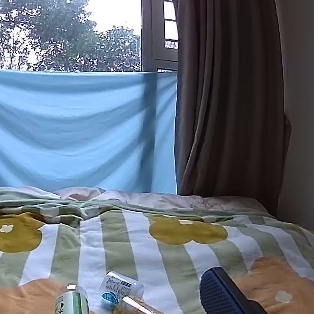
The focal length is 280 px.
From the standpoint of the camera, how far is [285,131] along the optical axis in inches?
55.00

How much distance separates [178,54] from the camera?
1.340m

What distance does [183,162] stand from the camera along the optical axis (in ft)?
4.662

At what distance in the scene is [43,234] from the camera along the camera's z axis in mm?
760

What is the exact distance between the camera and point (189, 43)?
1279 millimetres

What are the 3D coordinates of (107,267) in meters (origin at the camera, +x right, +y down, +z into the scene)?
(-0.114, 0.273, 0.656)

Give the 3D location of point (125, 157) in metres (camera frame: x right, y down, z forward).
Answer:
(-0.160, 0.004, 1.462)

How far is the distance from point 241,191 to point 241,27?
33.19 inches

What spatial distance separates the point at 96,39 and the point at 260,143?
99.8 cm

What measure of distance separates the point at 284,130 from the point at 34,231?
50.55 inches

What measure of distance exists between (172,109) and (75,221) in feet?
2.723

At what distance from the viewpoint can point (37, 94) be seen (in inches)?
50.08

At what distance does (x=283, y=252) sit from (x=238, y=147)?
77.2cm

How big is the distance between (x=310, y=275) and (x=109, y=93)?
1171 millimetres

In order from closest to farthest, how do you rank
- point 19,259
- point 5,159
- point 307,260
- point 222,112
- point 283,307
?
1. point 283,307
2. point 19,259
3. point 307,260
4. point 5,159
5. point 222,112

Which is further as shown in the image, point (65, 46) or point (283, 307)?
point (65, 46)

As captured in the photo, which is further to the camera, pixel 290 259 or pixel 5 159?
pixel 5 159

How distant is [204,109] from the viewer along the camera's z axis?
133.6cm

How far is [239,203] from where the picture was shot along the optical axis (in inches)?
49.93

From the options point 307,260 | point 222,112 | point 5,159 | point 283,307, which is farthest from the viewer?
point 222,112

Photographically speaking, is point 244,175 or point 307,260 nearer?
point 307,260

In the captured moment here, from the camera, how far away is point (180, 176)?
56.66 inches

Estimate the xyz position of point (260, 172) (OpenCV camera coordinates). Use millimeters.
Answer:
(574, 72, 1484)
